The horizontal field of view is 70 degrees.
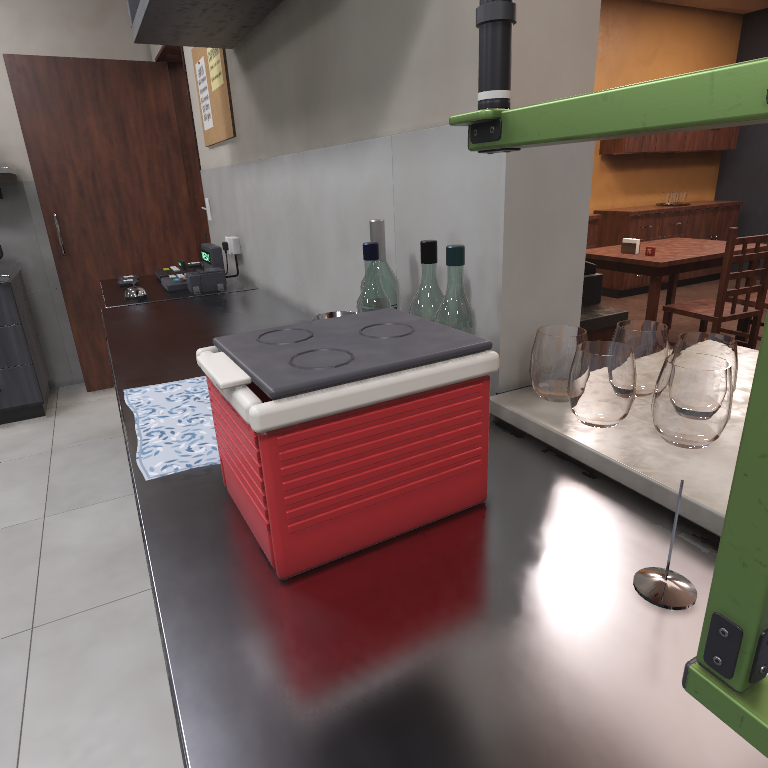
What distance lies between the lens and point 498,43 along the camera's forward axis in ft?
1.50

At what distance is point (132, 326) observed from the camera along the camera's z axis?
1.79 m

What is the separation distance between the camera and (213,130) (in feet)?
8.21

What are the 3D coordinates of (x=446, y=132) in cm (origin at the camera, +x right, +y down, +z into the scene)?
(11.2, -45.0, 98.1)

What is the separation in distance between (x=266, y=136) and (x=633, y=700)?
6.295 ft

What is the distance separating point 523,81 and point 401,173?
0.35 meters

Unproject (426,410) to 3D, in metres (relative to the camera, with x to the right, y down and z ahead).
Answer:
(0.049, 0.031, 0.639)

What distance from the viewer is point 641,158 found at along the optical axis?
19.695 feet

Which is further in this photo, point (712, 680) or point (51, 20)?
point (51, 20)

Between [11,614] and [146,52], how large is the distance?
137.92 inches

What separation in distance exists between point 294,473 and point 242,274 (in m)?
2.18

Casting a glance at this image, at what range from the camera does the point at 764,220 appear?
631.2 cm

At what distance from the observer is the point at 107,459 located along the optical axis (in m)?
2.88

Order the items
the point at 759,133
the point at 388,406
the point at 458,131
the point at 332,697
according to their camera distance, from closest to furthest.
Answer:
the point at 332,697, the point at 388,406, the point at 458,131, the point at 759,133

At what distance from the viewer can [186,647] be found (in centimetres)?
52.9

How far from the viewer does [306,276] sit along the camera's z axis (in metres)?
1.79

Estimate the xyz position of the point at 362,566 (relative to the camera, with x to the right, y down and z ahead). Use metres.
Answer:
(-0.025, 0.209, 0.629)

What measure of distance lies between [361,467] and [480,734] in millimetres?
276

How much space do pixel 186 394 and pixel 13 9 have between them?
140.93 inches

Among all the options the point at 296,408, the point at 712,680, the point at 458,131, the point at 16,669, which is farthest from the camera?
the point at 16,669

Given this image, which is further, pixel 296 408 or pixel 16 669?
pixel 16 669

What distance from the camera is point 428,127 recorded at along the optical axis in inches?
40.88

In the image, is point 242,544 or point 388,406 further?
point 242,544
